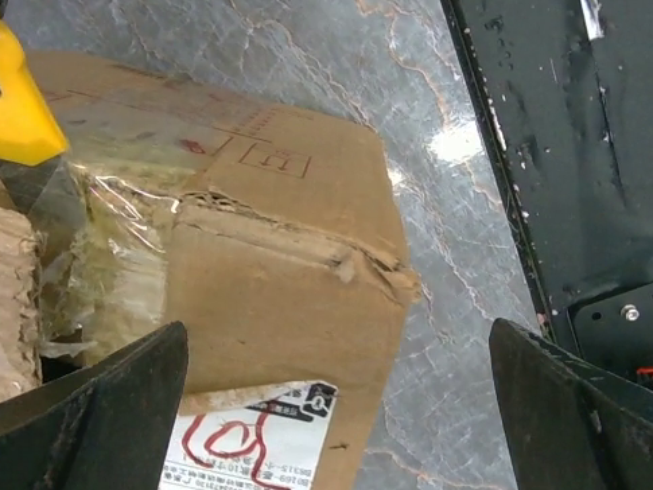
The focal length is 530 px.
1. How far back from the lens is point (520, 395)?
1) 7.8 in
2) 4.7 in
2) 4.7 in
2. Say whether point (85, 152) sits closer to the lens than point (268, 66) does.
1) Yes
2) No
1) Yes
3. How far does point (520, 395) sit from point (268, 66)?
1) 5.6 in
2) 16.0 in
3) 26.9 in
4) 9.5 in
4) 9.5 in
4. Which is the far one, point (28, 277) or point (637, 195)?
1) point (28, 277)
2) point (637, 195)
2) point (637, 195)
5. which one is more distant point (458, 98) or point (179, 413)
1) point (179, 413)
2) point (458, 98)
2) point (458, 98)
